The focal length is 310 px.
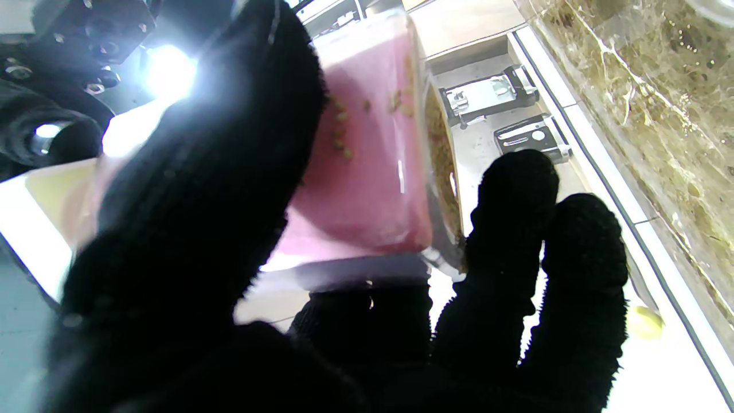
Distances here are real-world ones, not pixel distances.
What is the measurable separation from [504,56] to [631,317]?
2.035 feet

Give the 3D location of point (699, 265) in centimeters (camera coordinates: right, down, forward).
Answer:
(37.9, 6.3, 35.4)

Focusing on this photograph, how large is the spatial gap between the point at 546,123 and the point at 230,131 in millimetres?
694

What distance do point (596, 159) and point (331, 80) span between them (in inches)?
23.98

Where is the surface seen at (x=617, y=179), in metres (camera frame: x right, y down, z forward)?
(0.395, -0.051, 0.500)

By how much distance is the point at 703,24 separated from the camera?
0.212m

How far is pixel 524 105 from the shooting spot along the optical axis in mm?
658

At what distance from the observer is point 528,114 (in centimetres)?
64.4

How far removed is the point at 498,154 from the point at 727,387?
44.4 centimetres

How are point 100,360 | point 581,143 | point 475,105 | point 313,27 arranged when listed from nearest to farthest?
point 100,360
point 581,143
point 475,105
point 313,27

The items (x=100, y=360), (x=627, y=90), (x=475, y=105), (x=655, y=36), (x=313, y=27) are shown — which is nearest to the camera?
(x=100, y=360)

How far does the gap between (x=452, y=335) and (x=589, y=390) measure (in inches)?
1.53

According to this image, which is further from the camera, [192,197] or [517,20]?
[517,20]

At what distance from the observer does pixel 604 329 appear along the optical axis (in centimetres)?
8.9

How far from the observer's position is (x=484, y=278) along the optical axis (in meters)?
0.098

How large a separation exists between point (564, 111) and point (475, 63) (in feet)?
0.894

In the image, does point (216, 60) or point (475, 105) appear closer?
point (216, 60)

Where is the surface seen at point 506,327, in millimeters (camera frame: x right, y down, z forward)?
(42, 36, 96)

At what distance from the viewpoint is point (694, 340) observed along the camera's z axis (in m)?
0.381

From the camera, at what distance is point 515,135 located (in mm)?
624

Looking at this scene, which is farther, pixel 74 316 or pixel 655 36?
pixel 655 36

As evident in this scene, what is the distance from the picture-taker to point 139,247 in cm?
4.8

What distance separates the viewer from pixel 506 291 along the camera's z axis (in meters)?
0.096
